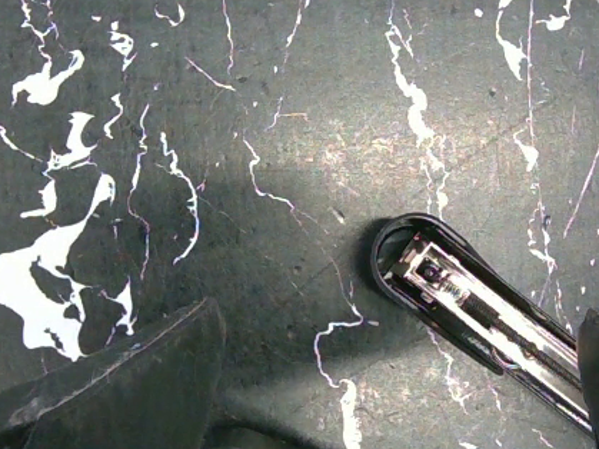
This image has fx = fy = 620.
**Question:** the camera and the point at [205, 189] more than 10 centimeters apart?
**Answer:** Yes

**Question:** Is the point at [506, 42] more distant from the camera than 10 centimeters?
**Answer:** Yes

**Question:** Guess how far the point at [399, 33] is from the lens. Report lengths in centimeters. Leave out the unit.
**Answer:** 20.3

